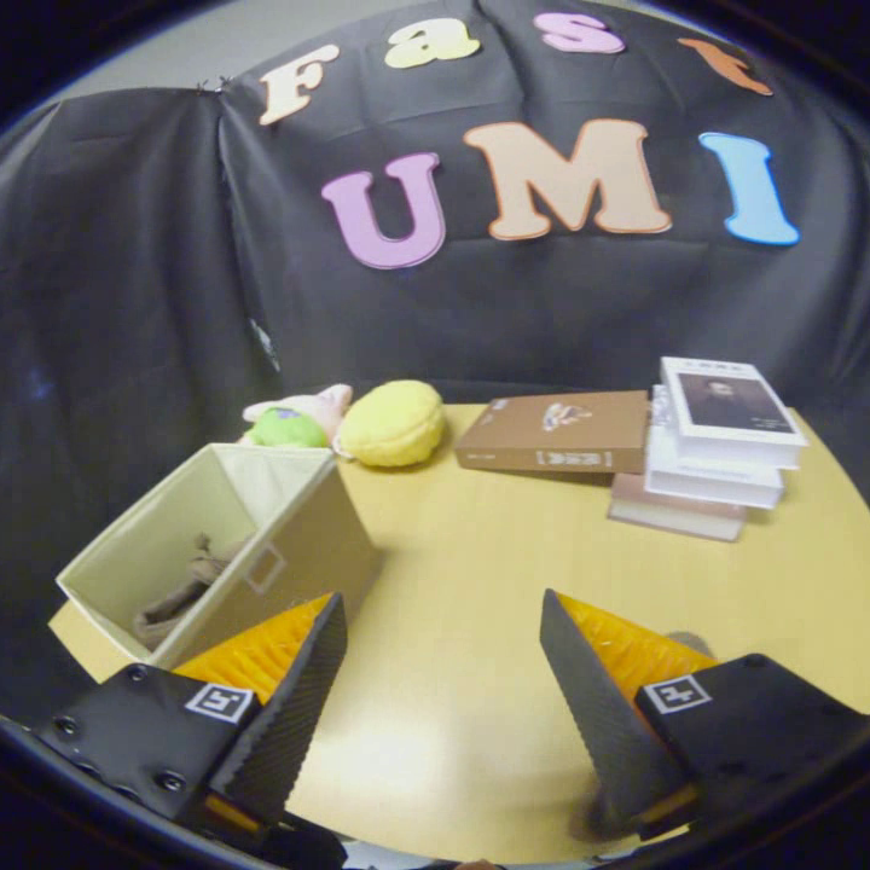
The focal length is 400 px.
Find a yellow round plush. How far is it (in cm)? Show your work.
Pixel: (392, 427)
Edges: (342, 423), (445, 423)
Span in the image = 445 - 342 = 103 px
Physical span ~ 16.2 cm
Depth = focal length * physical span / span in the image = 400 * 16.2 / 103 = 62.9 cm
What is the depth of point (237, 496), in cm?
47.8
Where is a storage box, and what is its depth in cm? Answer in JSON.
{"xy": [257, 493], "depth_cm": 45.6}
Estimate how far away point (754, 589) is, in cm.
29.9
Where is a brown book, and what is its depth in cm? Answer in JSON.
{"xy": [568, 430], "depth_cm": 52.8}
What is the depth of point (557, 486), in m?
0.52
